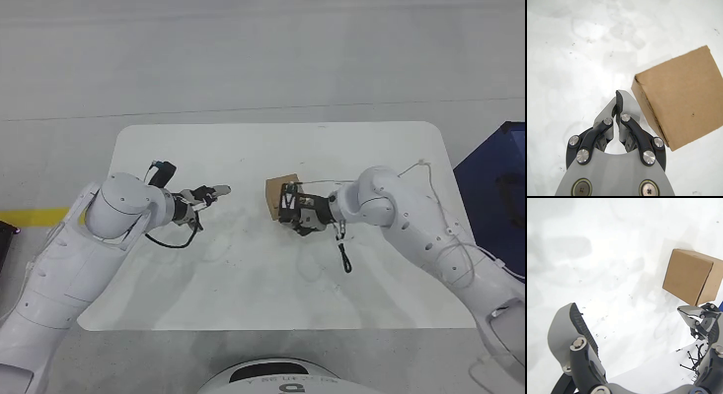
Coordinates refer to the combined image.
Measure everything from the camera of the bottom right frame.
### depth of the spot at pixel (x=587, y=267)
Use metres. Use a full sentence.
From the viewpoint of this photo, the spot at pixel (x=587, y=267) is 0.180m away.

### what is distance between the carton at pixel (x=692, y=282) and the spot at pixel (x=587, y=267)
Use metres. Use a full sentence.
The distance of the carton at pixel (x=692, y=282) from the spot at pixel (x=587, y=267) is about 0.171m.

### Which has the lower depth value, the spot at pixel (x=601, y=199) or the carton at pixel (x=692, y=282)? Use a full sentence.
Comparing the spot at pixel (x=601, y=199) and the carton at pixel (x=692, y=282), the smaller distance from the camera belongs to the spot at pixel (x=601, y=199).

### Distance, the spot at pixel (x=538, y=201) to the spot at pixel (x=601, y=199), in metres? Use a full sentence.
The 3D distance between the spot at pixel (x=538, y=201) and the spot at pixel (x=601, y=199) comes to 0.059m.

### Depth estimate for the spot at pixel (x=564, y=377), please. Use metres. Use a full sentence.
The spot at pixel (x=564, y=377) is at a depth of 0.080m.

